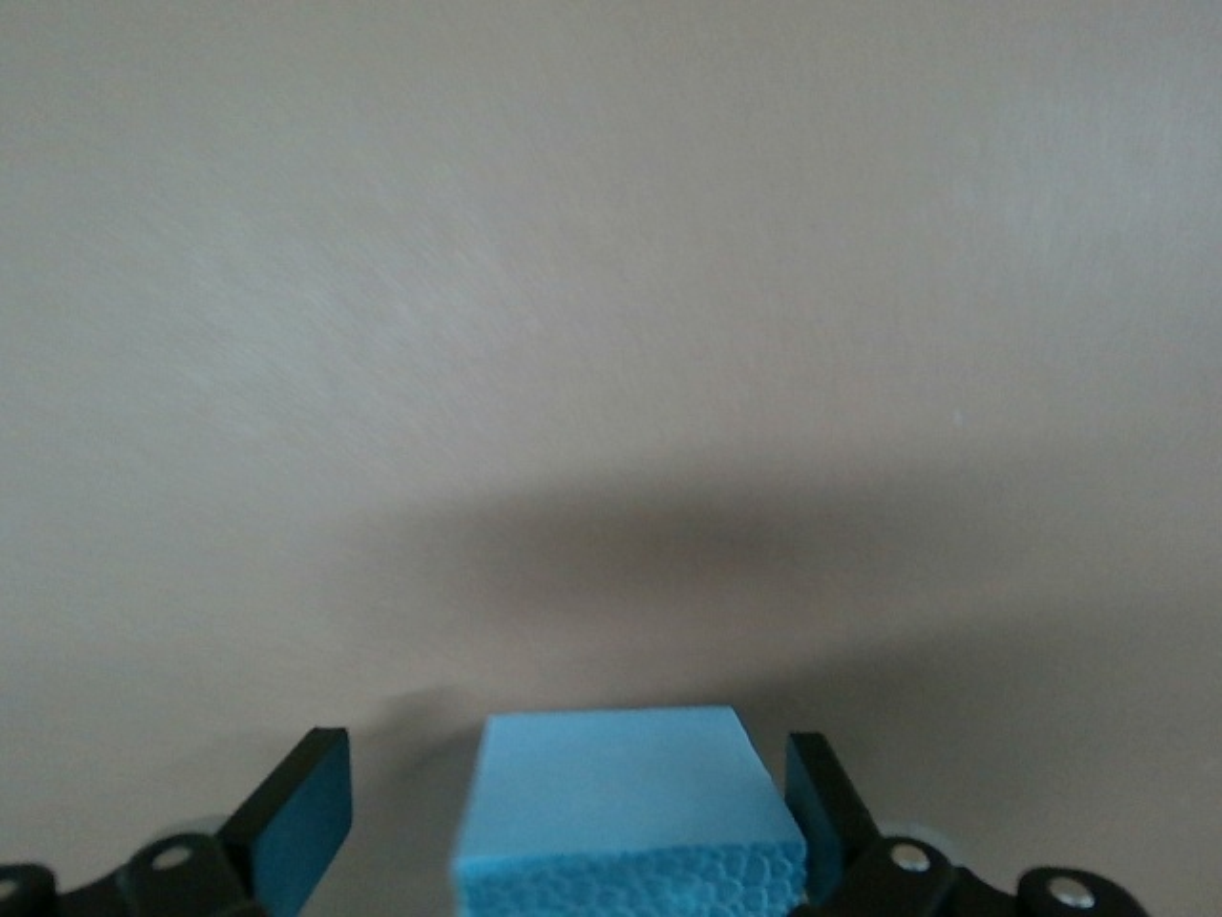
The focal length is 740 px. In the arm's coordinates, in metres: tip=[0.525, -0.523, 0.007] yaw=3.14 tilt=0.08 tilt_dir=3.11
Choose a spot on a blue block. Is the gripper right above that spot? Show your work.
Blue block: pixel (617, 812)
Going straight down, the gripper lands at: (570, 746)
Gap right in the image ≈ 0.008 m
Gap up in the image ≈ 0.002 m
Image right, in the arm's axes = (cos(yaw), sin(yaw)) = (cos(3.14), sin(3.14)) = (-1.000, 0.002)
Image up, in the arm's axes = (-sin(yaw), cos(yaw)) = (-0.002, -1.000)
Move = gap right · image right + gap up · image up = 0.008 · (-1.000, 0.002) + 0.002 · (-0.002, -1.000) = (-0.008, -0.002) m
New position = tip + move = (0.525, -0.523) + (-0.008, -0.002) = (0.517, -0.525) m
Length of the move = √((-0.008)² + (-0.002)²) = 0.008 m
Lined up (within 0.02 m)? 0.008 < 0.02, so yes
